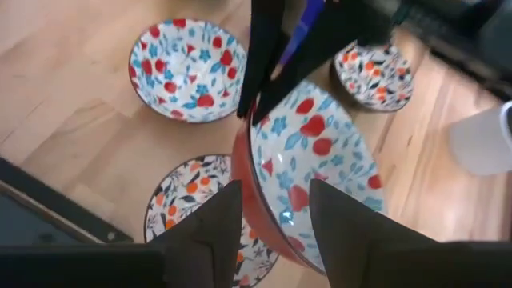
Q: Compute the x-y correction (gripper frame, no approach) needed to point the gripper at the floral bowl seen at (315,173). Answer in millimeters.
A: 35 mm right and 31 mm down
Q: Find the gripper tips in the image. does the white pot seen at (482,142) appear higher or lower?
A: Higher
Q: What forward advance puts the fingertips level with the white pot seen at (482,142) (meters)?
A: 0.247 m
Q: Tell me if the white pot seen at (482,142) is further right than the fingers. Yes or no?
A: Yes
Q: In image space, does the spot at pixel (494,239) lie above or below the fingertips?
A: Below
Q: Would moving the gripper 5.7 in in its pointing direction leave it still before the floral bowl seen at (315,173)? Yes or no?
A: No
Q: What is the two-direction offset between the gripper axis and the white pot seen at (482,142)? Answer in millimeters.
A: 312 mm right and 67 mm down
